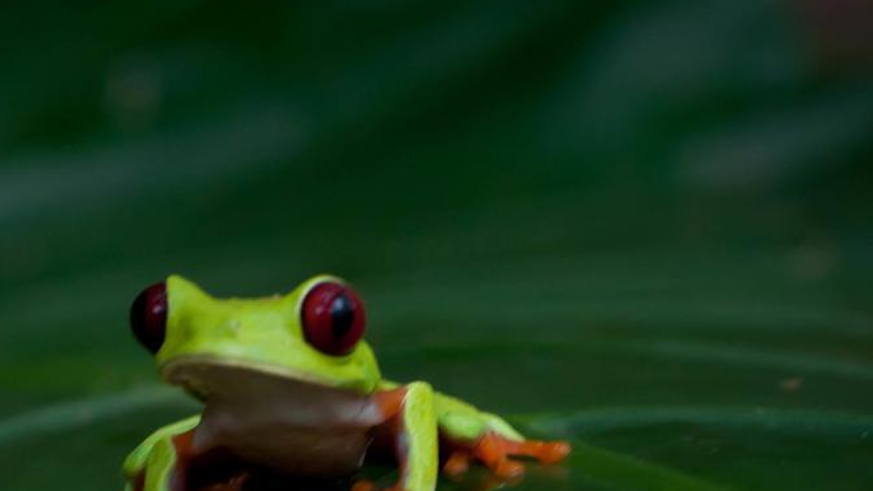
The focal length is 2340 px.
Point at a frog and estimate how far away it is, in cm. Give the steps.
Pixel: (291, 423)
Edges: (154, 431), (566, 447)
Apparent size = sqrt((566 - 154)^2 + (447 - 431)^2) = 412 px
Real size ≈ 3.4 cm
Distance = focal length * real size / apparent size = 2340 * 3.4 / 412 = 19.3 cm
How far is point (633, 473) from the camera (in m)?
0.177
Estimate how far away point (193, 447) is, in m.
0.199
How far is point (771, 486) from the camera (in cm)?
17.1
